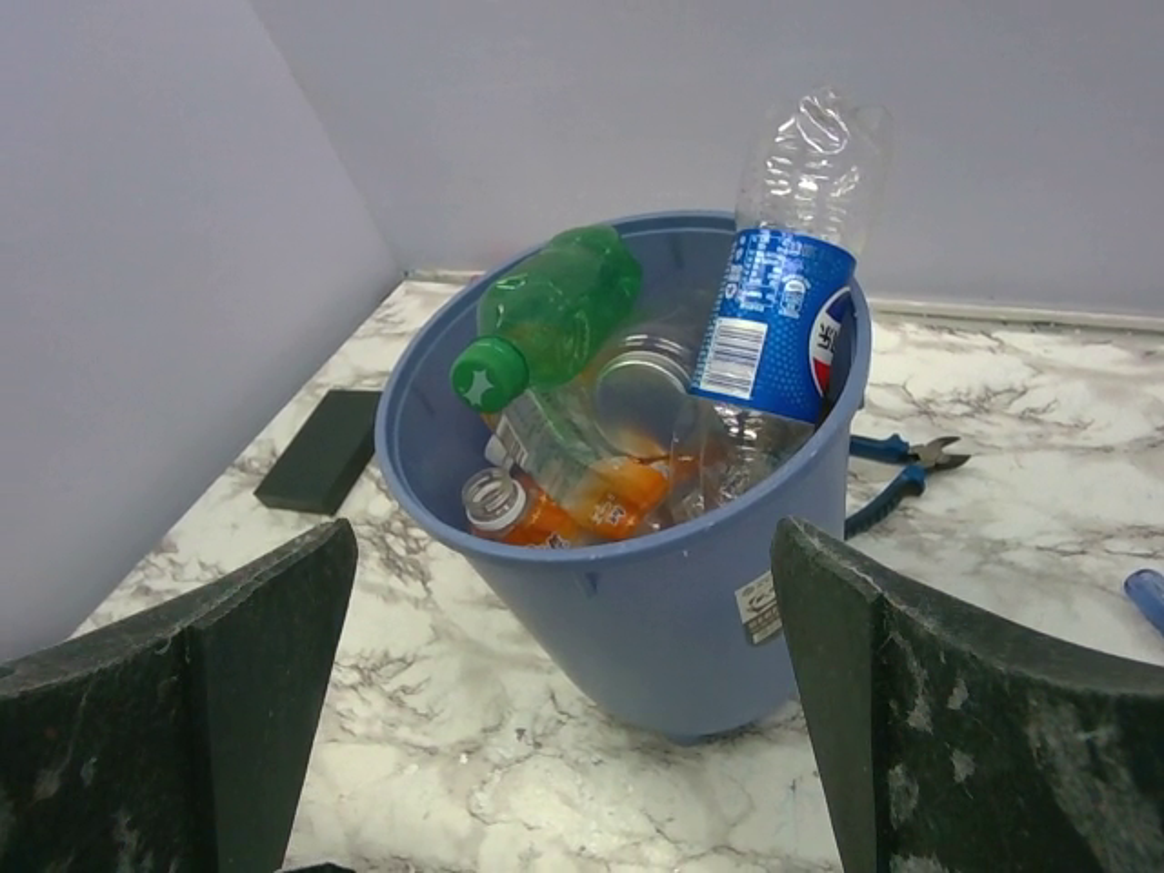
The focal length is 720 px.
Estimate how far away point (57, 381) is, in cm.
71.7
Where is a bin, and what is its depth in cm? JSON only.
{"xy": [657, 622], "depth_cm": 32.1}
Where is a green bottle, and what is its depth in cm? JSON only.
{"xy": [555, 308], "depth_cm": 34.1}
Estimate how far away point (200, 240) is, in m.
0.820
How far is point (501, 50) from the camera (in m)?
0.734
